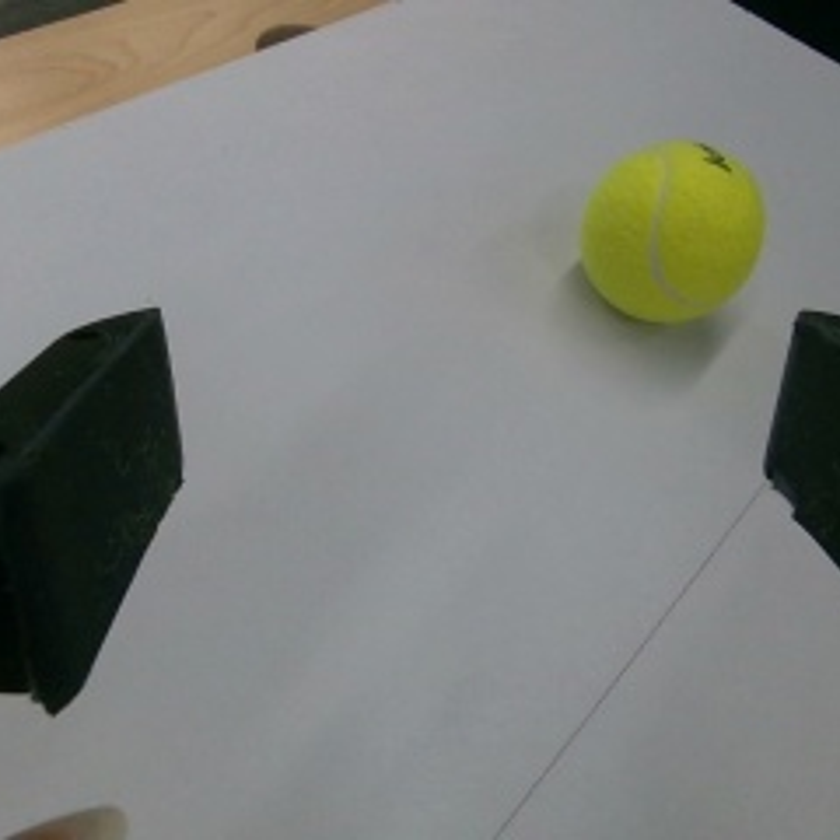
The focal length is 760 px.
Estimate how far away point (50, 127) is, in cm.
34.8
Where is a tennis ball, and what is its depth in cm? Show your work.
Pixel: (670, 218)
Opposite edges: (582, 231), (761, 231)
Size in the image = 761 - 582 = 179 px
Physical size ≈ 6.1 cm
Depth = focal length × physical size / size in the image = 760 × 6.1 / 179 = 25.9 cm
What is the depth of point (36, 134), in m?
0.34
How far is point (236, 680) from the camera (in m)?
0.20
